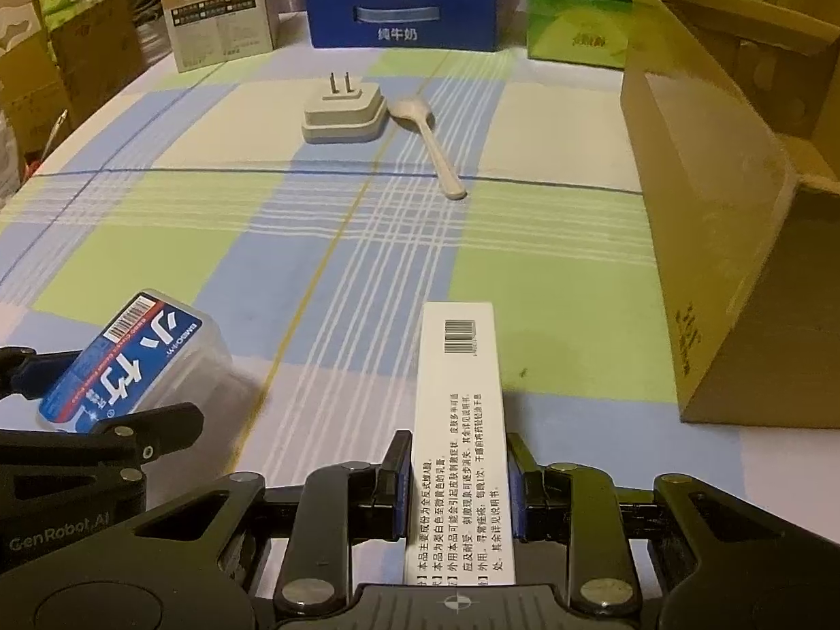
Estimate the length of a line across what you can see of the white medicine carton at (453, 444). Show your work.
Physical span: about 2.3 cm
Endpoints: (413, 444), (506, 444)
Apparent span = 506 - 413 = 93 px
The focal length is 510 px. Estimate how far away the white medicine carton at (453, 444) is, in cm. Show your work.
Depth = focal length * physical span / apparent span = 510 * 2.3 / 93 = 12.6 cm
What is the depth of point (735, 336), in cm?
16.7
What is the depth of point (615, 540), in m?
0.069
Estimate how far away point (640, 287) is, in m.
0.272
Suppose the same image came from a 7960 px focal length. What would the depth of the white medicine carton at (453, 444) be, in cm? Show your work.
Depth = focal length * physical span / apparent span = 7960 * 2.3 / 93 = 196.9 cm
